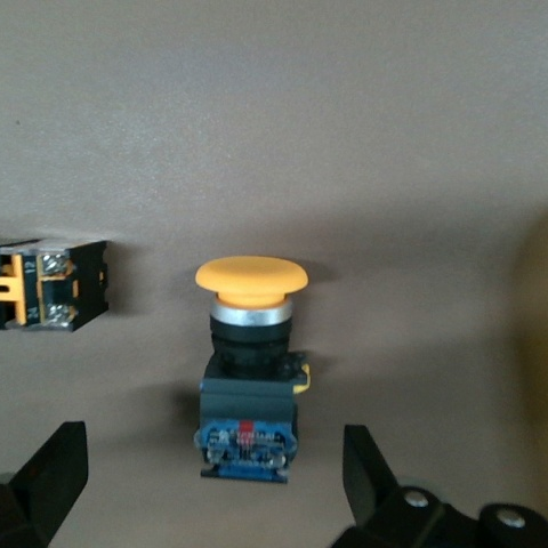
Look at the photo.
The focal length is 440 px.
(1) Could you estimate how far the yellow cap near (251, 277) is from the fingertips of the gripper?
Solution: about 0.062 meters
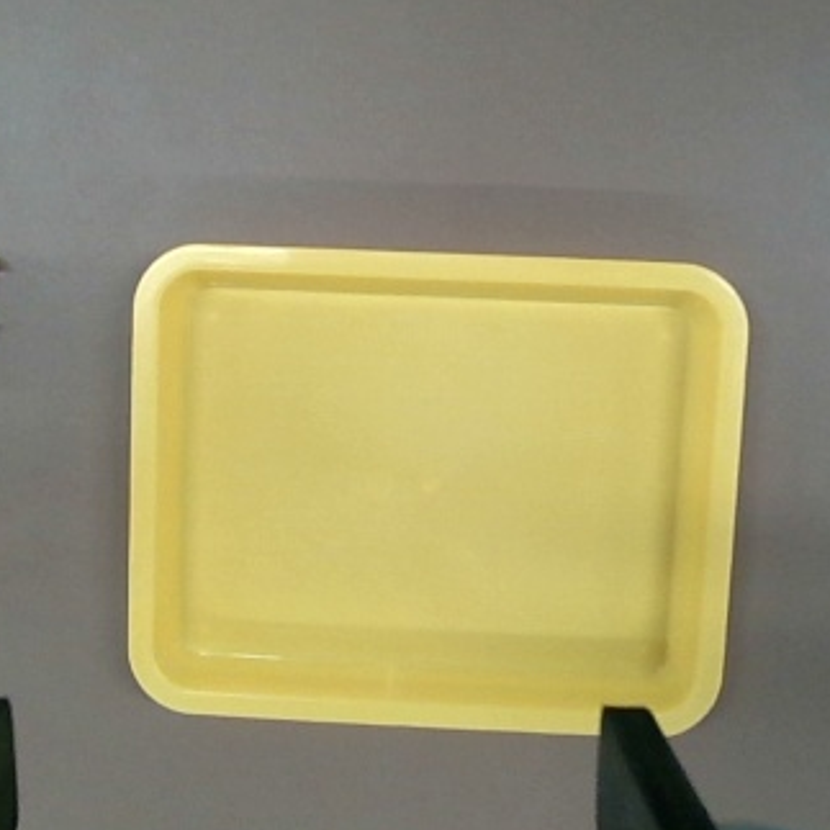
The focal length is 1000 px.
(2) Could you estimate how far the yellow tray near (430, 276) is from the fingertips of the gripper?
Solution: about 0.392 meters
